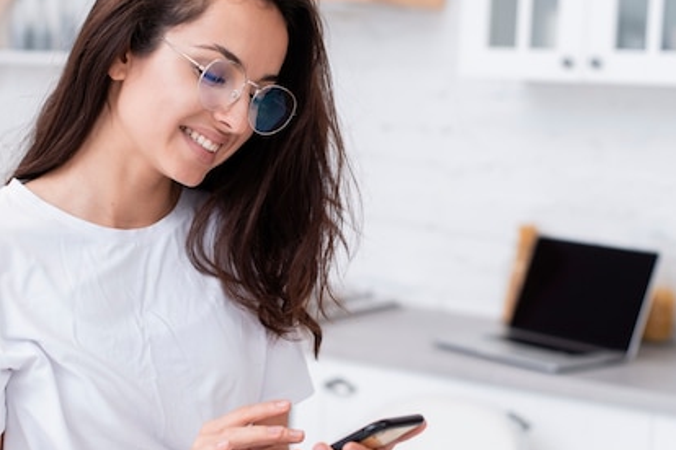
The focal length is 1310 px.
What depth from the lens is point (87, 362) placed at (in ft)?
4.65

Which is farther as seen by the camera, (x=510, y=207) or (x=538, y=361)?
(x=510, y=207)

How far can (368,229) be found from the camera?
3.88 m

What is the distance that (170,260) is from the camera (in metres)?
1.57

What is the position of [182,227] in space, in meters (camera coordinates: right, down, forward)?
(-0.19, 0.00, 1.61)

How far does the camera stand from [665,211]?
3.41 m

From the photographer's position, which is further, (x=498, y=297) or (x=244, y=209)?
(x=498, y=297)

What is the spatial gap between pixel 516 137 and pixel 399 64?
16.8 inches

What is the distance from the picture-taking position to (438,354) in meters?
3.15

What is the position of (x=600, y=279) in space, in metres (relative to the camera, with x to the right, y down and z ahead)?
(0.65, 0.14, 3.27)

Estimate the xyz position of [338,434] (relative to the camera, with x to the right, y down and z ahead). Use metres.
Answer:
(0.00, 0.51, 3.21)

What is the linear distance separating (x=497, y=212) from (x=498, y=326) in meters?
0.33

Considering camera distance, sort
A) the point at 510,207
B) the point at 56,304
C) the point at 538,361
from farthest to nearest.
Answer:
the point at 510,207 → the point at 538,361 → the point at 56,304

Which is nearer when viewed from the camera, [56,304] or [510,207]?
[56,304]

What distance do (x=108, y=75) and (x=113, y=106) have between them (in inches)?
1.5

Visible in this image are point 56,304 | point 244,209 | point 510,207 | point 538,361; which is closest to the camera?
point 56,304

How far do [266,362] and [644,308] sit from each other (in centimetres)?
168

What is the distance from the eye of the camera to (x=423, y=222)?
380cm

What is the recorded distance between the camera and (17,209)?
4.74 ft

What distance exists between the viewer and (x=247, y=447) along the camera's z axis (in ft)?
4.21

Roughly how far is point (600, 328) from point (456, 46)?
3.13ft

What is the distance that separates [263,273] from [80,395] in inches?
13.1

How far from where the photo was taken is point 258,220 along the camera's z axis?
1.69 meters
